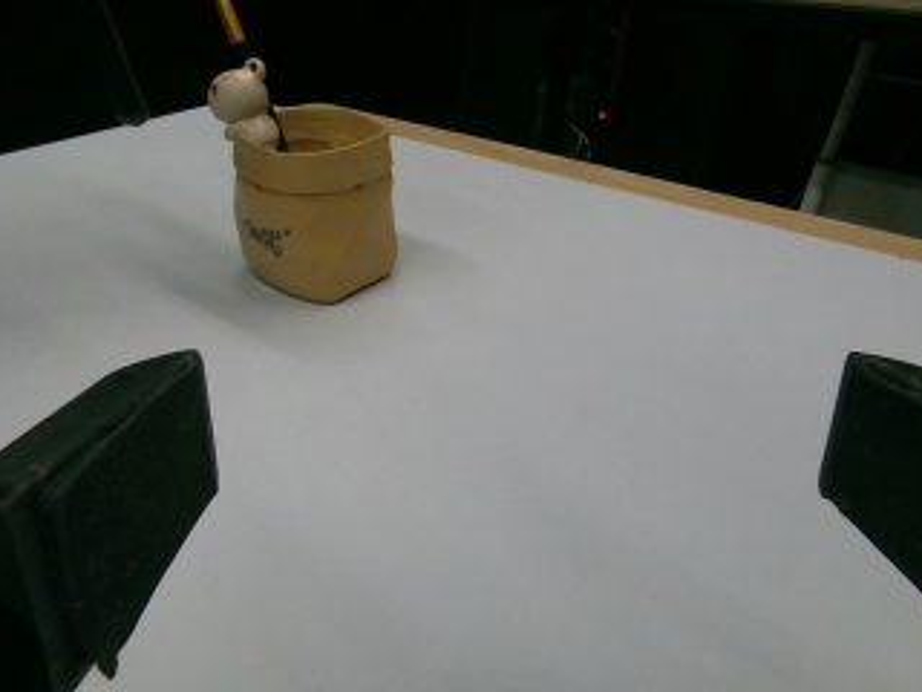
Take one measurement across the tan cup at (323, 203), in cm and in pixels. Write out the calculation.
True size ≈ 7.6 cm
Edge pixels: (236, 209), (391, 199)
Size in pixels = sqrt((391 - 236)^2 + (209 - 199)^2) = 155 px
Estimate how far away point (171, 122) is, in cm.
56.6
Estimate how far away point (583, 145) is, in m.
1.95
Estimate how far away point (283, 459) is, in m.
0.22
